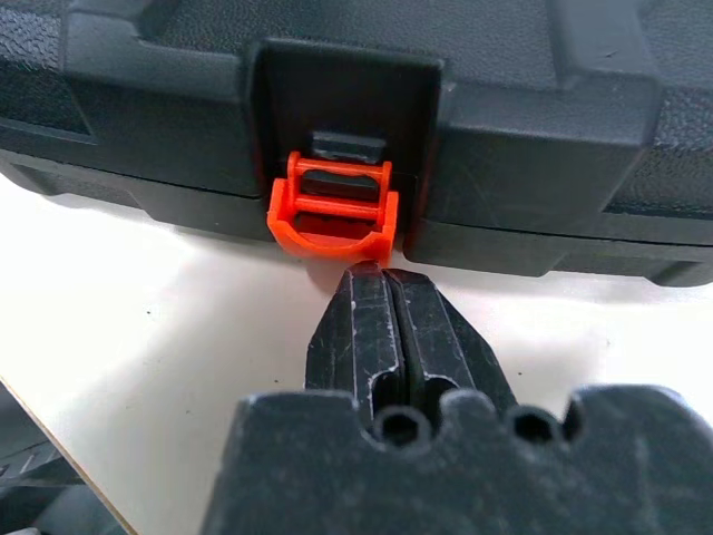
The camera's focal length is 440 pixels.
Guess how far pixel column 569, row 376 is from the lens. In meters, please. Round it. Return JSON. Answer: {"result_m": 0.11}
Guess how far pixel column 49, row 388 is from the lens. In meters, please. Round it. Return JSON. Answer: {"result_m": 0.11}
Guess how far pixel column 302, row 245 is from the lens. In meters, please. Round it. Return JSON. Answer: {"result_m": 0.10}
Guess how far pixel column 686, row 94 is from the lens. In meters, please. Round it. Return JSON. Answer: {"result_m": 0.07}
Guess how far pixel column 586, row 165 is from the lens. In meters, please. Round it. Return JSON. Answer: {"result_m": 0.07}
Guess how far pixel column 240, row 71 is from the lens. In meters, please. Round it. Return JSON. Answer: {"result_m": 0.07}
